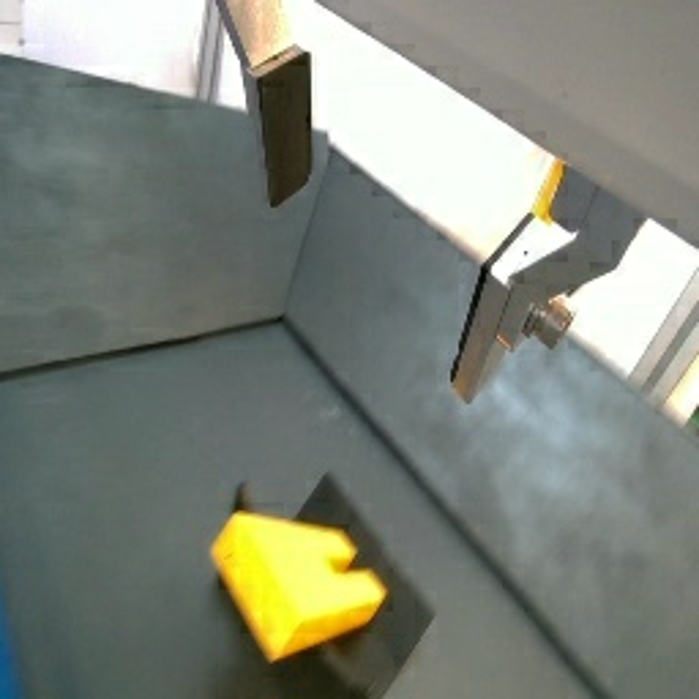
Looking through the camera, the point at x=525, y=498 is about 42.2 centimeters away.
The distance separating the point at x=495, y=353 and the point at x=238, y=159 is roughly 48.2 centimeters.
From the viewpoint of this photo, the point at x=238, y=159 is 53.0 centimeters away.
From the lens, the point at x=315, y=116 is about 79.2 centimeters away.
